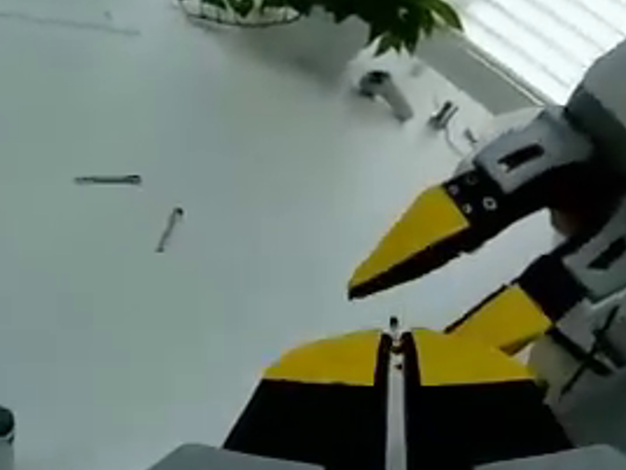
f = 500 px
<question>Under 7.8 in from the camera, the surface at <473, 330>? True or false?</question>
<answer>True.</answer>
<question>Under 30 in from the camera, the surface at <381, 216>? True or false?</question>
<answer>True.</answer>
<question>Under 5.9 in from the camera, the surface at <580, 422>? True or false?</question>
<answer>False.</answer>
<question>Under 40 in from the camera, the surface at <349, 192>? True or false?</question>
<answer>True.</answer>
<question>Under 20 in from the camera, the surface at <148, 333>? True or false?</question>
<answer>True.</answer>
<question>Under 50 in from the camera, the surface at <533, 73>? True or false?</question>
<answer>False.</answer>
